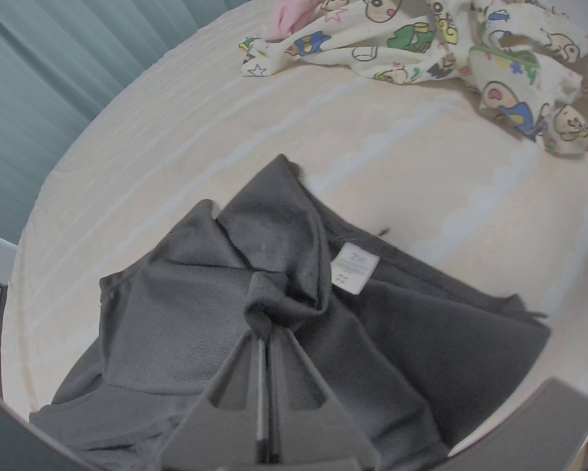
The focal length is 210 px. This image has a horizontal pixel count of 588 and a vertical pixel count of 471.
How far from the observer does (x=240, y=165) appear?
0.547 feet

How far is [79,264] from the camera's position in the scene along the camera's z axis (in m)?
0.191

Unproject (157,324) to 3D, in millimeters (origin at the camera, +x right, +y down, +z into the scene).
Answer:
(-85, 59, 108)

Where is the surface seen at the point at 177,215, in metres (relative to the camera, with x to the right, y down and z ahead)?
(-0.104, -0.017, 0.166)

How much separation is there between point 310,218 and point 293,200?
0.052 feet

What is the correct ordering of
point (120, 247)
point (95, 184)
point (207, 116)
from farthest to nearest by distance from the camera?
point (95, 184), point (207, 116), point (120, 247)

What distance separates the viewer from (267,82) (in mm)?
213

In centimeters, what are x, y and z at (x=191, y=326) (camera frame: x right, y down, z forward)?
(-5.8, 5.4, 10.5)

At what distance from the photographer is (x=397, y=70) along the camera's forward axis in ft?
0.489

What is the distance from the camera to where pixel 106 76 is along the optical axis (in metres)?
0.677

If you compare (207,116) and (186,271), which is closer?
(186,271)

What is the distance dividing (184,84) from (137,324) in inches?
16.52

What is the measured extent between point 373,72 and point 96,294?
14.81 inches

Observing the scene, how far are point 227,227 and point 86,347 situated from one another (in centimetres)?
21.7

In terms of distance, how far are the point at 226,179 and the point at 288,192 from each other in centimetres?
7.2

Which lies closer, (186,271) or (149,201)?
(186,271)

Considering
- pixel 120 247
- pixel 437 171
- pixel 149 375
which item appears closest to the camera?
pixel 149 375

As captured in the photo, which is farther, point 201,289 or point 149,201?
point 149,201

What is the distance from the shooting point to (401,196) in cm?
12.2

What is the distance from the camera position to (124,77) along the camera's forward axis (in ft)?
2.468

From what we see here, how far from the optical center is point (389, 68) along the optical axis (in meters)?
0.153

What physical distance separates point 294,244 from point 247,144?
0.382 ft

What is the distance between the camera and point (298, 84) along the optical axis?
194 mm
